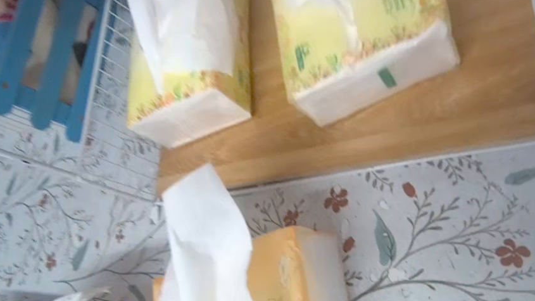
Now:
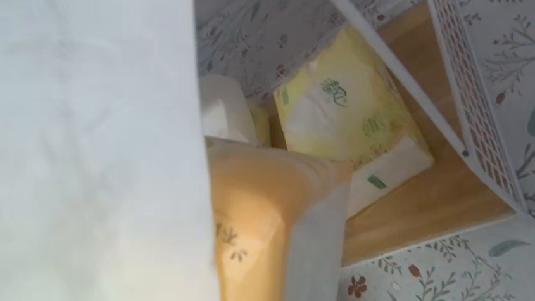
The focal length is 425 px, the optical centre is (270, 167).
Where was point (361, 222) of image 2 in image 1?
[354, 126]
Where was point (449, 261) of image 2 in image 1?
[455, 184]
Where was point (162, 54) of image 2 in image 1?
moved
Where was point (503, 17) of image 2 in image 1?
out of view
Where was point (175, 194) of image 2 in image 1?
moved
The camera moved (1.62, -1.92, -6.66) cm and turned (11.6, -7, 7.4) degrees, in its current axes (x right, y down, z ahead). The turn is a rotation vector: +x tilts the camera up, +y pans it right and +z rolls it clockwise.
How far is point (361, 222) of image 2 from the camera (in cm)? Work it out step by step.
In image 1: (354, 126)
Lens distortion: small
With the camera's turn undone = (354, 126) rotated by (-11.6, 7, -7.4) degrees = (409, 198)
Disparity in x = 409 - 361 = 48 px
Pixels from centre = 409 - 270 = 139 px
Depth = (focal length * move right - pixels from centre * move ahead) / disparity = (425 * 1.62 - 139 * (-6.66)) / 48 = (688.5 - (-925.74)) / 48 = 1614.24 / 48 = 33.6 cm
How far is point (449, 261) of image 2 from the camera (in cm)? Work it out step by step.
In image 1: (455, 184)
Lens distortion: small, but non-square pixels can throw off triangulation
Estimated depth ≈ 29.4 cm
